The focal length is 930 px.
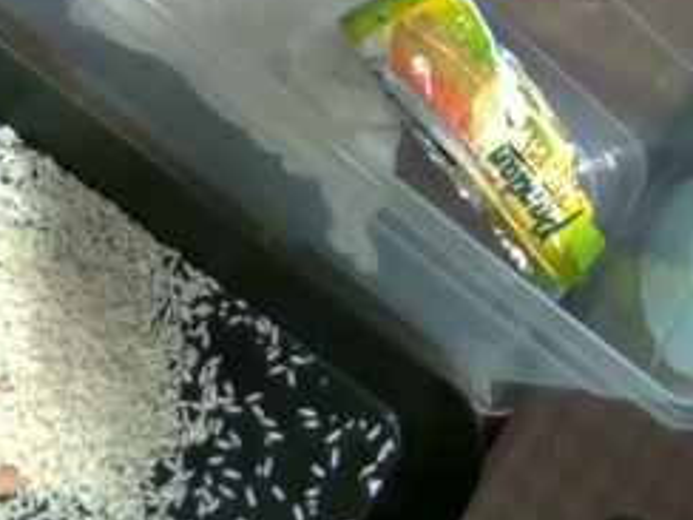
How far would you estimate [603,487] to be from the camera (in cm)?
39.5

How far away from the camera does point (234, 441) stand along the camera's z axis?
0.330m

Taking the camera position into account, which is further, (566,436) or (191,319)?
(566,436)

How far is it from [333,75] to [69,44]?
9.6 centimetres

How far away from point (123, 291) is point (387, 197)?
0.106 m

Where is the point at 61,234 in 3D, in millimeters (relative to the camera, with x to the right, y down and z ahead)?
(-100, -9, 312)

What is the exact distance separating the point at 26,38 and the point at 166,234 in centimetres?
8.4

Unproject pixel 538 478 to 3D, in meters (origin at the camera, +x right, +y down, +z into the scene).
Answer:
(0.074, 0.087, 0.383)

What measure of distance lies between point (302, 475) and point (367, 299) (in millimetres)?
69

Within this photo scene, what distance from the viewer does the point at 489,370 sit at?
1.181 feet

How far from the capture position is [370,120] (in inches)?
13.85

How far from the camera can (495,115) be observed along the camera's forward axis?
0.376 meters

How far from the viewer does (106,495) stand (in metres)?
0.308

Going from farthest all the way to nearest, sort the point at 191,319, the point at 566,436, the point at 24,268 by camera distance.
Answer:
the point at 566,436 > the point at 191,319 > the point at 24,268

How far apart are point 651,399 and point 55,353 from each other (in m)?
0.188

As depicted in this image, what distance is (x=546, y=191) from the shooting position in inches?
14.98

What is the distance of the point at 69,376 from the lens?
30.7cm

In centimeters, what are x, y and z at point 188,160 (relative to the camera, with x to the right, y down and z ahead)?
(-5.6, -3.5, 32.3)

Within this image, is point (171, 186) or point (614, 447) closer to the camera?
point (171, 186)

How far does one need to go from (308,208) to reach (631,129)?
16.0 centimetres

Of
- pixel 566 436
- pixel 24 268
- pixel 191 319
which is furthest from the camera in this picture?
pixel 566 436

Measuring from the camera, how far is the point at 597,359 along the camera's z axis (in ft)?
0.936
